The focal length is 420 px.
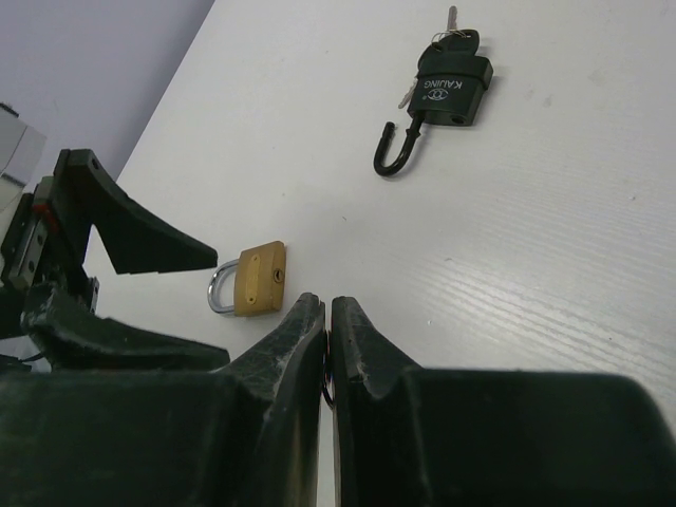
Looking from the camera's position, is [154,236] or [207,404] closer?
[207,404]

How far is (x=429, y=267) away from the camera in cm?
30.5

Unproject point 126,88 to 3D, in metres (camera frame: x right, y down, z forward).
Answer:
(-0.355, -0.275, 0.697)

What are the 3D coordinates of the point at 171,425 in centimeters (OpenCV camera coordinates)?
(-1.2, 1.3, 3.1)

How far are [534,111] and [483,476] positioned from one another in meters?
0.323

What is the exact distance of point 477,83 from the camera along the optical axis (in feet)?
1.019

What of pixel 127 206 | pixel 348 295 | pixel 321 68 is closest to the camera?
pixel 127 206

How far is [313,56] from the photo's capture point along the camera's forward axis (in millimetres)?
485

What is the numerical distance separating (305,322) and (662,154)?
25.2 centimetres

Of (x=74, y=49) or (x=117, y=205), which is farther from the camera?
(x=74, y=49)

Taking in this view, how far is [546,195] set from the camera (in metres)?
0.273

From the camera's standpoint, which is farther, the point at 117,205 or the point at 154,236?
the point at 154,236

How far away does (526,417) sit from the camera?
31 mm

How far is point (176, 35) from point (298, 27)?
0.317 m

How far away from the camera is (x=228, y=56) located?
0.613 metres

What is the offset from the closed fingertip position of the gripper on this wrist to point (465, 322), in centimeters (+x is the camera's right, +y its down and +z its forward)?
(8.9, 3.0, 12.7)

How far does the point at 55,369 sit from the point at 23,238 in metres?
0.068

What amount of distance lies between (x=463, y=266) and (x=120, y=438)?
281mm

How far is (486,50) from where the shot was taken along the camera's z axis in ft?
1.119

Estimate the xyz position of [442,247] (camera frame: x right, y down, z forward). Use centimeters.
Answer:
(7.8, -0.2, 30.5)

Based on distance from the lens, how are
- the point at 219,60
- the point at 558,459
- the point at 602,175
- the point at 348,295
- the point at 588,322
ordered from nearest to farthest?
the point at 558,459, the point at 588,322, the point at 602,175, the point at 348,295, the point at 219,60

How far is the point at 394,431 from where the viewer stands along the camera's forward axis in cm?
3.2

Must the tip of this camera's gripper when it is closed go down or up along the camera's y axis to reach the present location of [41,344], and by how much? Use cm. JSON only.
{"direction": "down", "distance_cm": 2.4}

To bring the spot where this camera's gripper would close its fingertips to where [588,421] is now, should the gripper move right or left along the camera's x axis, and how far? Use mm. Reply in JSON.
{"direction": "right", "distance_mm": 22}

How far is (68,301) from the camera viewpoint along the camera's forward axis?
190 millimetres

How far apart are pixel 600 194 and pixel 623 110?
0.195 feet

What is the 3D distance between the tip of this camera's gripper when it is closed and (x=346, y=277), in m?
0.198
